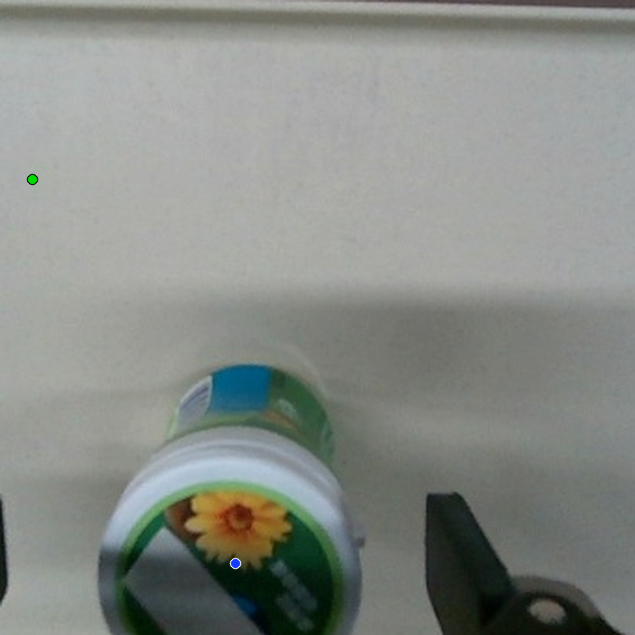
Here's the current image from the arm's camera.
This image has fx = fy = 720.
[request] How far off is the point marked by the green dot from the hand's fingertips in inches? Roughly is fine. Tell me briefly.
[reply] It measures 5 in.
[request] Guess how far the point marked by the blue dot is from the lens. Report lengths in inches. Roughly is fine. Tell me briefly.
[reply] It's 5 in away.
